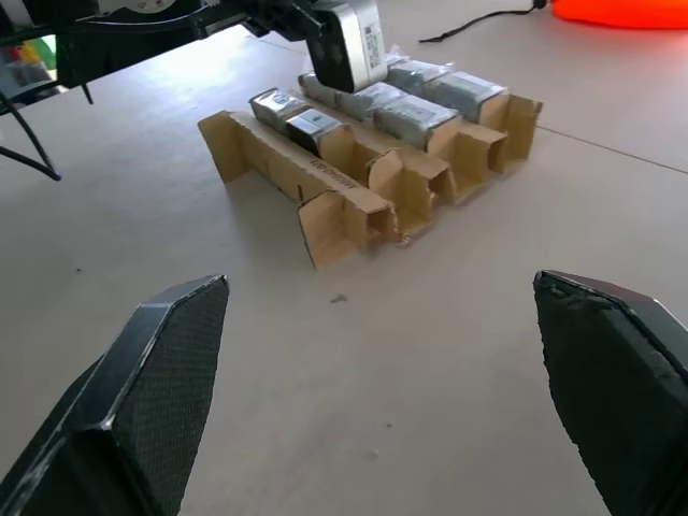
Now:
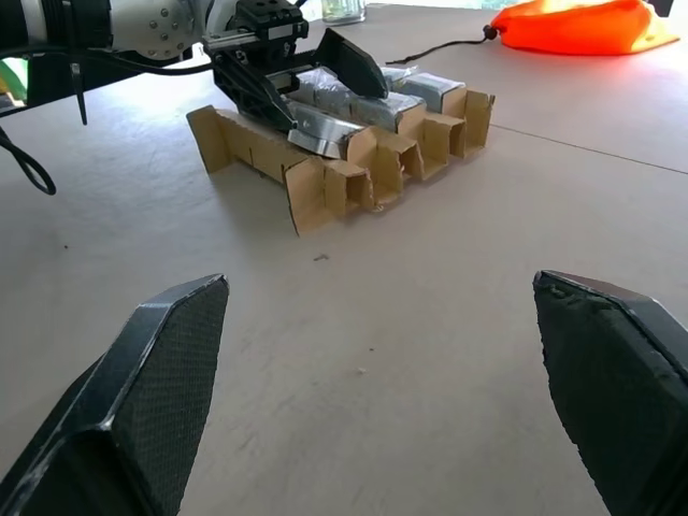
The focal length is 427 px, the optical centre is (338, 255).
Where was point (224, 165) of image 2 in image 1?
[240, 172]
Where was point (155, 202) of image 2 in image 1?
[169, 217]
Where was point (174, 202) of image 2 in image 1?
[189, 218]
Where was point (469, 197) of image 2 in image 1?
[505, 226]
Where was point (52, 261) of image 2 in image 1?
[65, 288]
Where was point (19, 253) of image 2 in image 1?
[35, 276]
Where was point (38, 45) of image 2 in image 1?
moved
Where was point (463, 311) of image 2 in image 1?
[491, 382]
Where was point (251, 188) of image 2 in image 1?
[268, 203]
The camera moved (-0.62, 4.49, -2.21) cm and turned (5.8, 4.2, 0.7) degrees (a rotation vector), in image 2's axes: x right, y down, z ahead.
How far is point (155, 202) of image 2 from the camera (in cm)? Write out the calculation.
Match in image 1: (169, 217)
Lens distortion: small
Without the rotation = (169, 217) rotated by (-5.8, -4.2, -0.7) degrees = (132, 262)
Disparity in y = 262 - 202 = 60 px
Pixels from centre = 262 - 255 = 7 px
Depth = (focal length * move down - pixels from centre * move ahead) / disparity = (427 * 4.49 - 7 * (-2.21)) / 60 = (1917.23 - (-15.47)) / 60 = 1932.7 / 60 = 32.2 cm
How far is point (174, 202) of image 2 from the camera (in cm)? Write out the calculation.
Match in image 1: (189, 218)
Lens distortion: small
Without the rotation = (189, 218) rotated by (-5.8, -4.2, -0.7) degrees = (153, 263)
Disparity in y = 263 - 202 = 61 px
Pixels from centre = 263 - 255 = 8 px
Depth = (focal length * move down - pixels from centre * move ahead) / disparity = (427 * 4.49 - 8 * (-2.21)) / 61 = (1917.23 - (-17.68)) / 61 = 1934.91 / 61 = 31.7 cm
